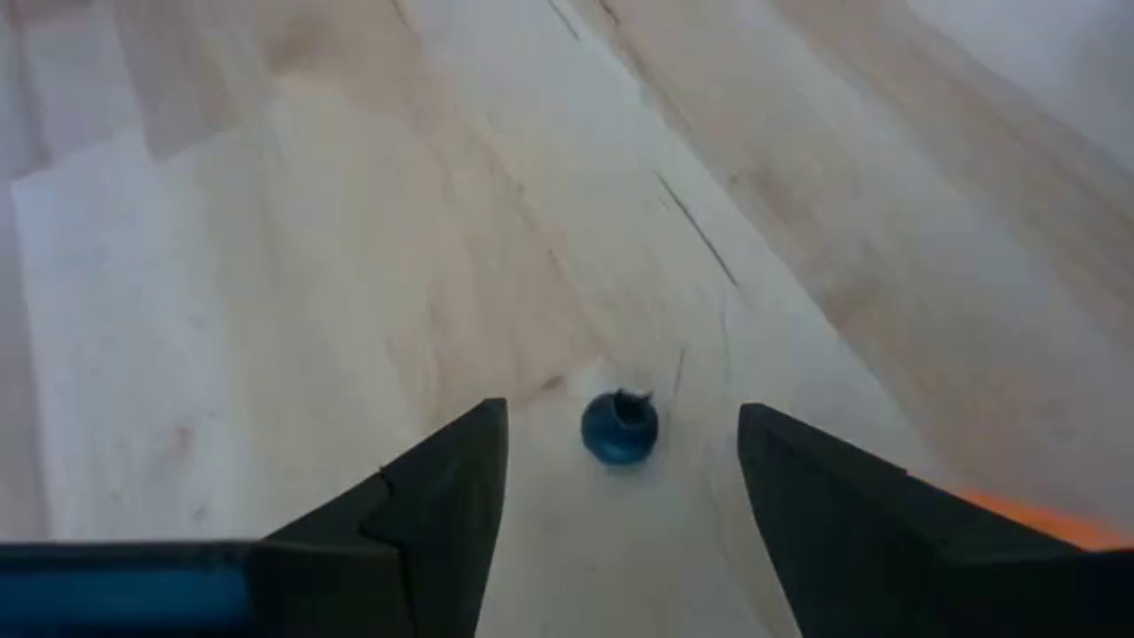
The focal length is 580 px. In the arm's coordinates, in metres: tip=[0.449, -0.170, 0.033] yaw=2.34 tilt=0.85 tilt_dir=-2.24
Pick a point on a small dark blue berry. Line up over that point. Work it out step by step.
Small dark blue berry: pixel (621, 427)
Where the gripper would land: (627, 433)
Gap right in the picture ≈ -0.001 m
Gap up in the picture ≈ 0.001 m
Picture right, in the arm's axes = (cos(yaw), sin(yaw)) = (cos(2.34), sin(2.34)) = (-0.696, 0.718)
Picture up, in the arm's axes = (-sin(yaw), cos(yaw)) = (-0.718, -0.696)
Move = gap right * picture right + gap up * picture up = -0.001 * (-0.696, 0.718) + 0.001 * (-0.718, -0.696) = (0.000, -0.001) m
New position = tip + move = (0.449, -0.170) + (0.000, -0.001) = (0.449, -0.171) m
Length of the move = sqrt(0.000^2 + (-0.001)^2) = 0.001 m
Lined up already (within 0.02 m)? 0.001 < 0.02, so yes
